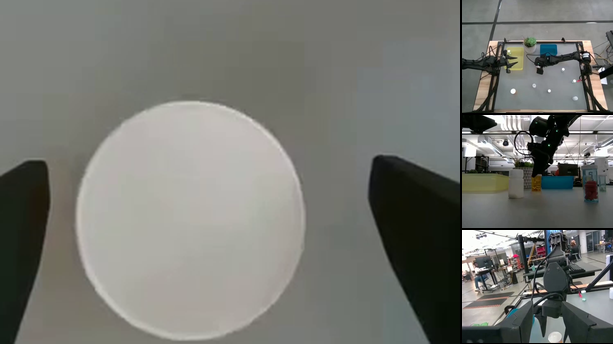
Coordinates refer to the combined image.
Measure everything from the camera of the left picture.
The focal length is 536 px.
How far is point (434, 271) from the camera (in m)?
0.088
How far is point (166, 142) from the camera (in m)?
0.100
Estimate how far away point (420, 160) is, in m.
0.179
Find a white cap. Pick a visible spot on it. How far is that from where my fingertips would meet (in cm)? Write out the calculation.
Where the fingertips would meet: pixel (222, 186), depth ≈ 10.9 cm
White cap: pixel (190, 219), depth ≈ 9.8 cm
Forward = object depth − fingertip depth = 9.8 − 10.9 = -1.1 cm
Right of the fingertips ≈ -0.7 cm
Down from the fingertips ≈ 0.4 cm
Total distance = √(forward² + right² + down²) = √((-1.1)² + (-0.7)² + 0.4²) = 1.4 cm
